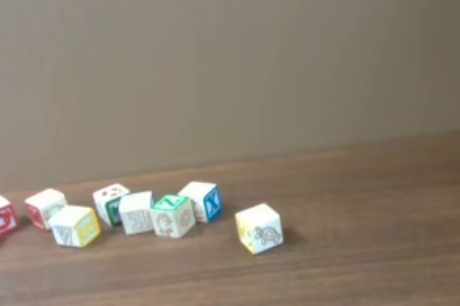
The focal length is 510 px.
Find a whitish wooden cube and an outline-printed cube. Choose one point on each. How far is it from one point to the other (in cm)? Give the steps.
Whitish wooden cube: at (75, 224), depth ≈ 48.2 cm
Outline-printed cube: at (172, 216), depth ≈ 48.2 cm
Difference across the image ≈ 9.3 cm
Depth difference = 48.2 − 48.2 = 0.0 cm
Straight-line distance = √(difference across the image² + depth difference²) = √(9.3² + 0.0²) = 9.3 cm
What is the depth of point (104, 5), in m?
0.550
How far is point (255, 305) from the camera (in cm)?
38.9
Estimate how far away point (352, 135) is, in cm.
64.1
